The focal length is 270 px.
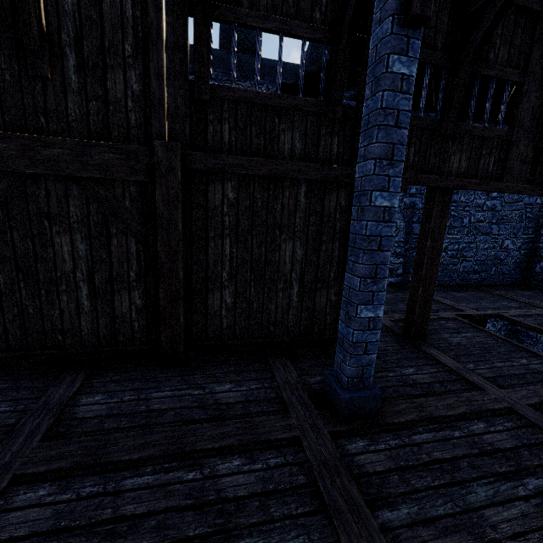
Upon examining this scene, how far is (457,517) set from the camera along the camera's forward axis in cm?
228

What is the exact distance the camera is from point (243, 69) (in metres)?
8.62

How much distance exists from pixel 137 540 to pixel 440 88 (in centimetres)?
669

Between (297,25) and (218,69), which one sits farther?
(218,69)

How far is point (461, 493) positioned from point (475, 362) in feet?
10.0

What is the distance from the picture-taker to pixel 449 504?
7.80 ft

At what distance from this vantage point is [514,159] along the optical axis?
493cm

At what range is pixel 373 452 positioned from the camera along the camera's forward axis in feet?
9.39

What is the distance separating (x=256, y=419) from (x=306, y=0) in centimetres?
550

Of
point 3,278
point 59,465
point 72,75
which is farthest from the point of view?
point 3,278

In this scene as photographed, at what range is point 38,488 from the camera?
232 cm

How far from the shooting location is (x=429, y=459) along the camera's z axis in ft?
9.25

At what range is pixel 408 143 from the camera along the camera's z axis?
4.47m

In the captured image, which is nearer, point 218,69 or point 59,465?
point 59,465

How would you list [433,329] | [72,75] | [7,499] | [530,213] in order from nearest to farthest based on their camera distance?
[7,499], [72,75], [433,329], [530,213]

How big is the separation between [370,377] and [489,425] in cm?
162

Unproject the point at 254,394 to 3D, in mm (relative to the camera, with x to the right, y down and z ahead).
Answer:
(-223, 1665, 3662)

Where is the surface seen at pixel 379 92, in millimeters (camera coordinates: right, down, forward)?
(1041, -1727, 2613)

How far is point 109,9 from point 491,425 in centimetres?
686

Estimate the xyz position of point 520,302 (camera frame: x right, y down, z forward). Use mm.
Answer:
(8104, 1008, 8836)

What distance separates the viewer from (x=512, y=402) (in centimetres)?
375

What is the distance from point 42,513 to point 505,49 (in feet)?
27.2

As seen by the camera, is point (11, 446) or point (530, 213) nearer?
point (11, 446)
